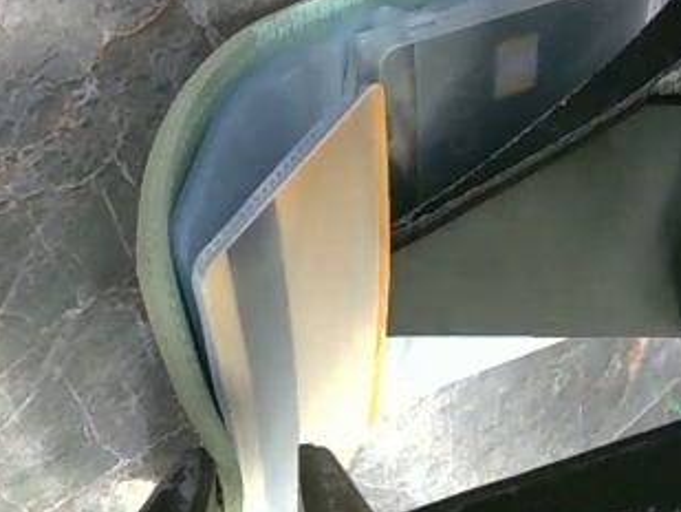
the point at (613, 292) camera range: 19 cm
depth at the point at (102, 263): 16 cm
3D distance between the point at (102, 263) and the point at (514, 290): 8 cm
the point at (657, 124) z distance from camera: 17 cm
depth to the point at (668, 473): 12 cm
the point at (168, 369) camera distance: 18 cm
